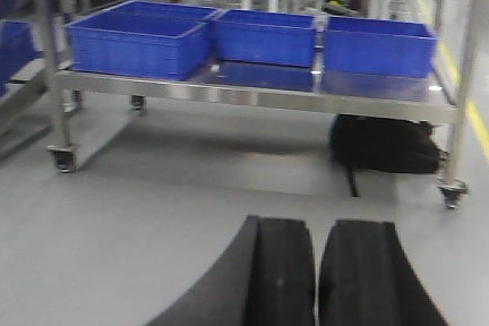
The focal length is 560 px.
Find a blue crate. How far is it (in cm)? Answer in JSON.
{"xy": [359, 45], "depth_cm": 221.9}
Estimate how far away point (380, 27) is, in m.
2.46
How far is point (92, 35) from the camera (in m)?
2.02
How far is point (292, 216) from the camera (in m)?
1.92
